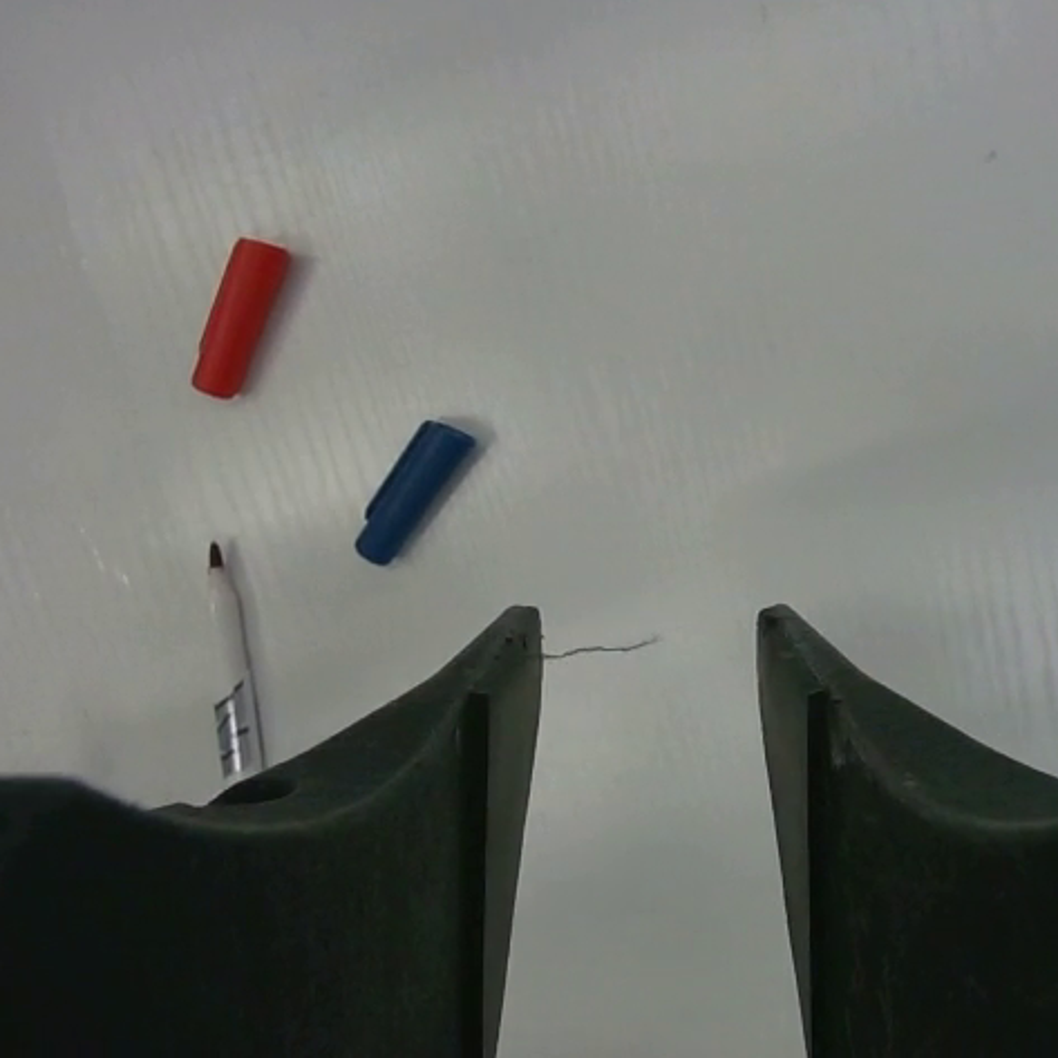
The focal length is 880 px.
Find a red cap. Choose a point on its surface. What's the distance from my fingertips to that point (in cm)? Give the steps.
Where the fingertips would meet: at (647, 626), depth: about 15.0 cm
Red cap: at (249, 287), depth: about 21.5 cm
Ahead = object depth - fingertip depth = 21.5 - 15.0 = 6.5 cm
Right of the fingertips: about -9.9 cm
Down from the fingertips: about -7.6 cm
Distance = sqrt(ahead^2 + right^2 + down^2) = sqrt(6.5^2 + (-9.9)^2 + (-7.6)^2) = 14.1 cm
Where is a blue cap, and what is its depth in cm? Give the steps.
Position in the image: (439, 448)
Edge pixels: (363, 558), (454, 427)
Size in the image = sqrt((454 - 363)^2 + (558 - 427)^2) = 160 px
Physical size: about 4.2 cm
Distance from the camera = focal length * physical size / size in the image = 880 * 4.2 / 160 = 23.1 cm
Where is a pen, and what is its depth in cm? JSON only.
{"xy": [233, 712], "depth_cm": 24.2}
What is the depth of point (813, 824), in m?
0.098
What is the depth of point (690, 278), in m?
0.209
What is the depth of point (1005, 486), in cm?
20.9
